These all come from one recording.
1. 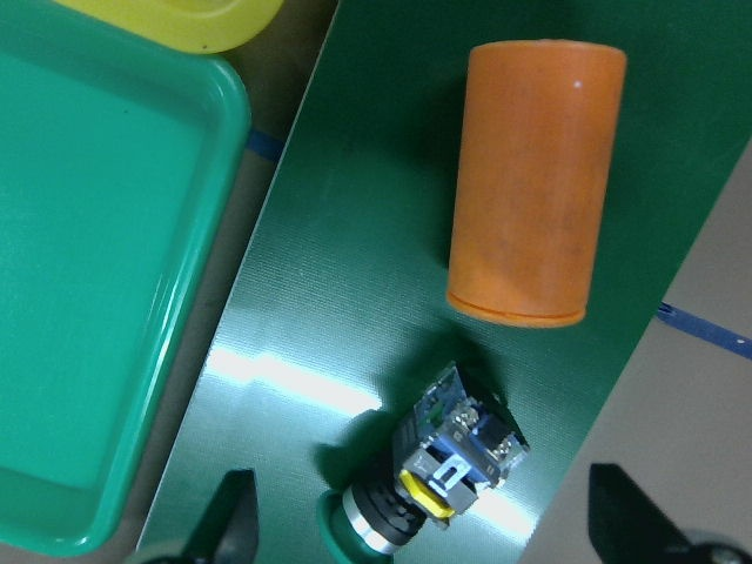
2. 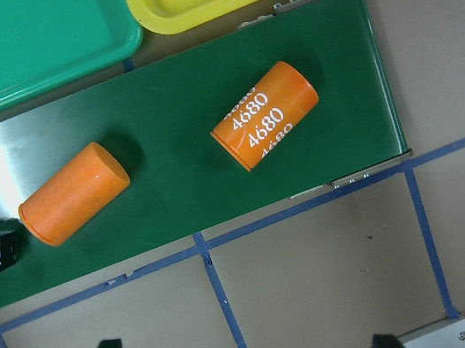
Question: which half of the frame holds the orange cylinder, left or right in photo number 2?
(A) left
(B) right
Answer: A

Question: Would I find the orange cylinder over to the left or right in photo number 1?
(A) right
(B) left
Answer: A

